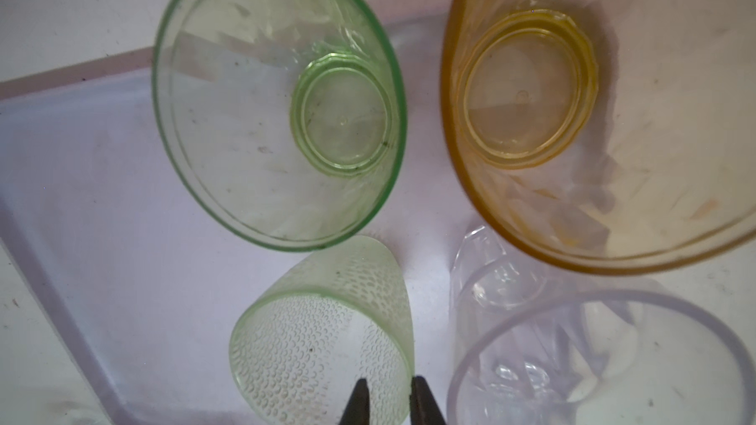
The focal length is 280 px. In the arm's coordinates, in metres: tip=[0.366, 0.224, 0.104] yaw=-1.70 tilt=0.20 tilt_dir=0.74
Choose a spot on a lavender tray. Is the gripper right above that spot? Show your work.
Lavender tray: pixel (109, 200)
Where the gripper would land: (404, 269)
Gap right in the picture ≈ -0.196 m
Gap up in the picture ≈ 0.035 m
Picture right, in the arm's axes = (cos(yaw), sin(yaw)) = (cos(-1.70), sin(-1.70)) = (-0.129, -0.992)
Picture up, in the arm's axes = (-sin(yaw), cos(yaw)) = (0.992, -0.129)
Move = gap right × picture right + gap up × picture up = -0.196 × (-0.129, -0.992) + 0.035 × (0.992, -0.129) = (0.060, 0.190) m
Target = tip + move = (0.366, 0.224) + (0.060, 0.190) = (0.426, 0.414) m
Length of the move = √(0.060² + 0.190²) = 0.199 m
Lined up (within 0.02 m)? 0.199 ≥ 0.02, so no
